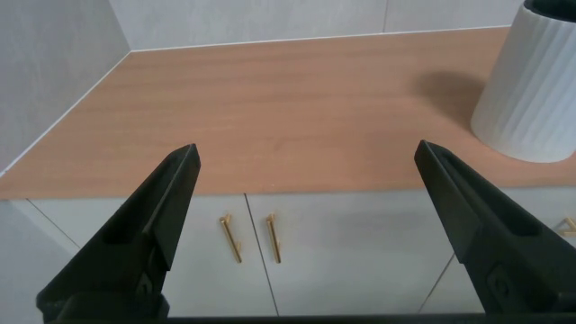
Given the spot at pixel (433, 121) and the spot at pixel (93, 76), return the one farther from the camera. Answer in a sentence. The spot at pixel (93, 76) is further.
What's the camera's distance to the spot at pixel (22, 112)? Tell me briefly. About 570 mm.
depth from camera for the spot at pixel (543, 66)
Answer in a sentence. That's 372 mm.
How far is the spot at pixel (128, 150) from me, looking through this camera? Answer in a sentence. It's about 542 mm away.
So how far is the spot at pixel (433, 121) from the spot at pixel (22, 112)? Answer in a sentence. My estimate is 796 mm.
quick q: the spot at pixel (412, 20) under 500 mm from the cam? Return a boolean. False
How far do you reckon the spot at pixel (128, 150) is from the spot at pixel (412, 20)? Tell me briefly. Straight line: 836 mm.
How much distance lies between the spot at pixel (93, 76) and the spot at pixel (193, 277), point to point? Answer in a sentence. I'd say 585 mm.
